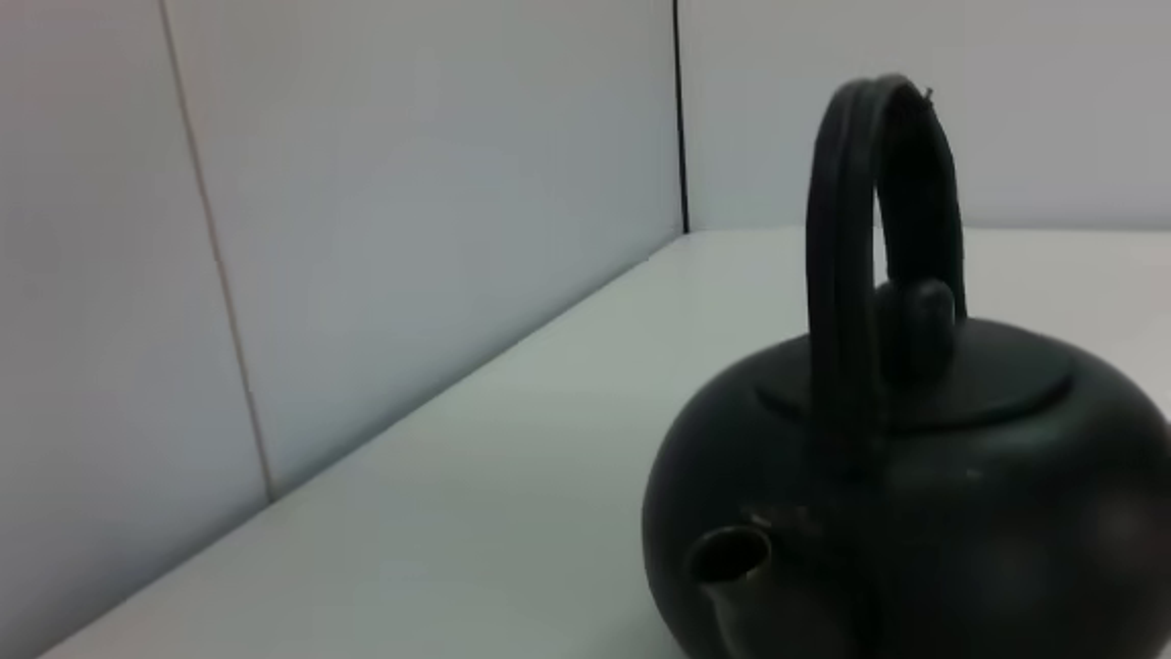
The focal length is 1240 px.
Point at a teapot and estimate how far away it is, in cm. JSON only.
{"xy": [947, 553], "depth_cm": 26.9}
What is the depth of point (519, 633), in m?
0.39
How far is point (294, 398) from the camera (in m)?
0.52
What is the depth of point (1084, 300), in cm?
59.2
